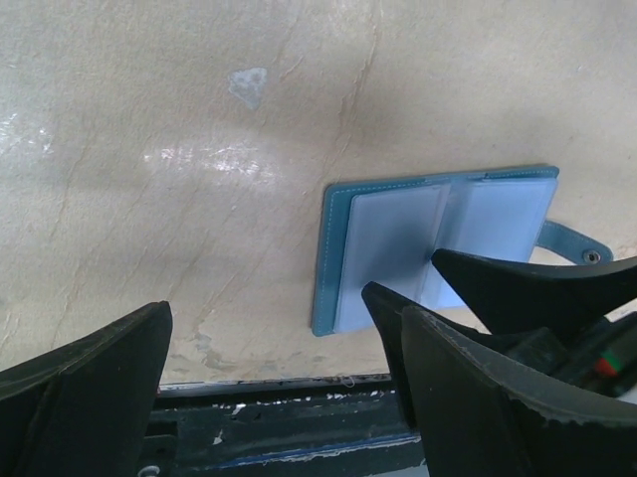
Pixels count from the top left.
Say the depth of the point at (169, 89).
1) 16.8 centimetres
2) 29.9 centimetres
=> 1) 16.8 centimetres
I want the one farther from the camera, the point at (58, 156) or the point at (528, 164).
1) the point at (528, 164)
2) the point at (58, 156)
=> 1) the point at (528, 164)
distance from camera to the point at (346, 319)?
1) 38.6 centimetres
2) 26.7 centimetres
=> 2) 26.7 centimetres
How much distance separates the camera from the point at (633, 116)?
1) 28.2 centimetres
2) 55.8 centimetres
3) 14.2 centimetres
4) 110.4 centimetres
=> 1) 28.2 centimetres
